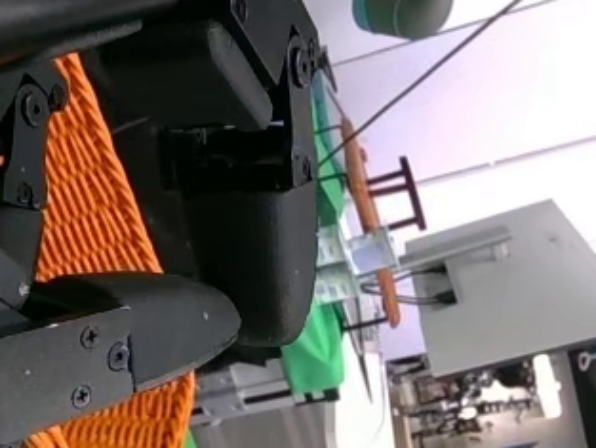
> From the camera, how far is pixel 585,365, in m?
about 4.416 meters
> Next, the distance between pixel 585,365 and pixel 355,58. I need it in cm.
about 312.5 centimeters
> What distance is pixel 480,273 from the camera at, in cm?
about 149.1 centimeters
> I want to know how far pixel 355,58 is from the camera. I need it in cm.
about 193.3 centimeters
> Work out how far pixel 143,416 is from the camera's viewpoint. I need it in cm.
about 41.9 centimeters
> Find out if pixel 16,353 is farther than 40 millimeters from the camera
yes
